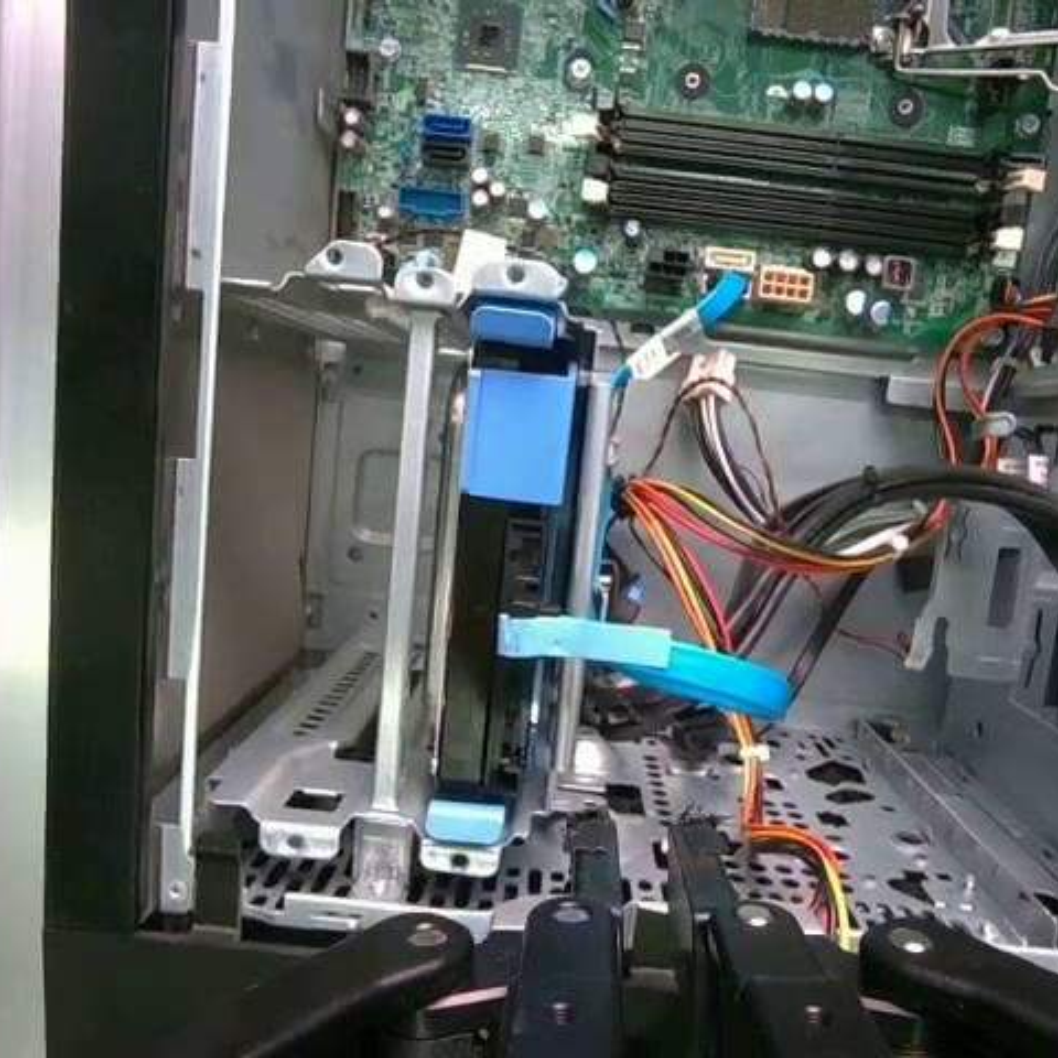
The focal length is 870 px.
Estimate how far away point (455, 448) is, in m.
0.187
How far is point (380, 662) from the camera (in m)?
0.308
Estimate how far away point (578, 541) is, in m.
0.192
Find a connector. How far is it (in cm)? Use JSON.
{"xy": [783, 285], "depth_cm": 30.5}
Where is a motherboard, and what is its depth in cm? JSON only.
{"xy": [646, 144], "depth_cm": 30.2}
